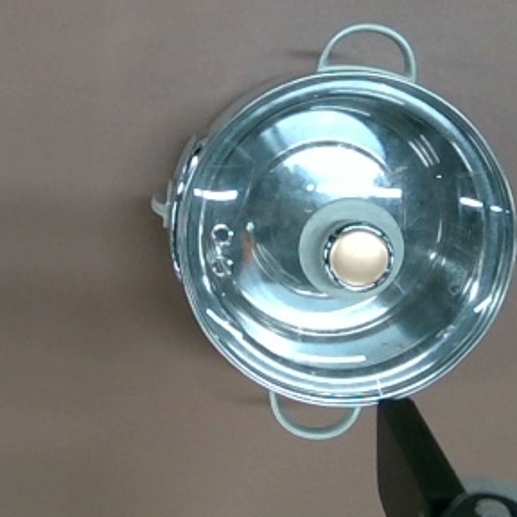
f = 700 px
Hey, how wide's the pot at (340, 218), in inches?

9.4 in

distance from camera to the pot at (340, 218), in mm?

455 mm

